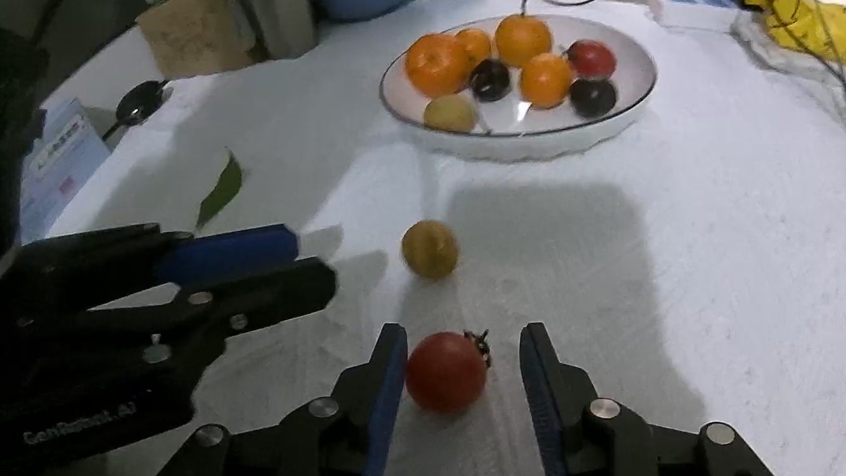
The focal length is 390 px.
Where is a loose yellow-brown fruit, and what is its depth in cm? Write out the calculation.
Location: (430, 249)
Edge pixels: (416, 222), (444, 278)
Apparent span = √((444 − 416)² + (278 − 222)²) = 63 px
Real span ≈ 2.6 cm
Depth = focal length × real span ÷ apparent span = 390 × 2.6 ÷ 63 = 16.1 cm
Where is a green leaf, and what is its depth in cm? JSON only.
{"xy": [221, 193], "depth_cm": 24.0}
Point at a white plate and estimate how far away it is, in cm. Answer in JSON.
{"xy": [622, 114], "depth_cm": 18.5}
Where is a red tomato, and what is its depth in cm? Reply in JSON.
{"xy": [446, 372], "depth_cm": 11.8}
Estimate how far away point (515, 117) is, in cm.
23.5
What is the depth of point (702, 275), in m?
0.15
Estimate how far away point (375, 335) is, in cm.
15.8
